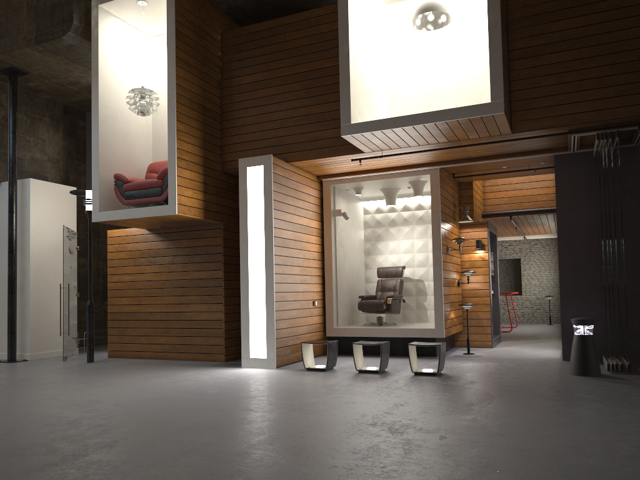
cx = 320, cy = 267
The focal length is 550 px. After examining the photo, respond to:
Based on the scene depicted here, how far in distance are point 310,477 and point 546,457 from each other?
1491 millimetres

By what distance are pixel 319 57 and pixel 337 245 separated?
3.12 m

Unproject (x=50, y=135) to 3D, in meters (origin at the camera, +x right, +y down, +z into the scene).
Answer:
(-5.41, -2.65, 11.10)

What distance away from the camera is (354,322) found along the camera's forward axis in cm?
1034

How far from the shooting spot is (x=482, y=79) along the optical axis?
8083 millimetres

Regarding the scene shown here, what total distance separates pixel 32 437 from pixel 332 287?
5825 mm

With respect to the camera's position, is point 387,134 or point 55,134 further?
point 55,134

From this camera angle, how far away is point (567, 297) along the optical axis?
8094 mm

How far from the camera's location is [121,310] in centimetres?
970

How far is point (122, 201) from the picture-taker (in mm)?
8469

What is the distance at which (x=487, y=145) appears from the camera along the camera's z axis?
7726mm

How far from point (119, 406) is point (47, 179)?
730 cm

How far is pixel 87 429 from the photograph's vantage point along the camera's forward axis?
446 cm

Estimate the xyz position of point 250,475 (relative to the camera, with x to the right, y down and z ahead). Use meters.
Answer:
(-0.41, 1.22, 3.24)

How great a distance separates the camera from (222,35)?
9.02 meters

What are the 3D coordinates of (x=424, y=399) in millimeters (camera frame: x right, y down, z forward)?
(1021, 1288, 5429)

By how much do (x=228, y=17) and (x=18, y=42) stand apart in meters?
3.39

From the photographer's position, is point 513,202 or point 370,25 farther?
point 513,202

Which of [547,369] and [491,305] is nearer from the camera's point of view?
[547,369]

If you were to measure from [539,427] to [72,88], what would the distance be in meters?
10.2

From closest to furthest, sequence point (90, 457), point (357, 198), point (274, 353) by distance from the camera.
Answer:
point (90, 457) < point (274, 353) < point (357, 198)

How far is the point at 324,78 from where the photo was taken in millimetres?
8258

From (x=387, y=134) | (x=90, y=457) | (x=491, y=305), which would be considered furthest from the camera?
(x=491, y=305)
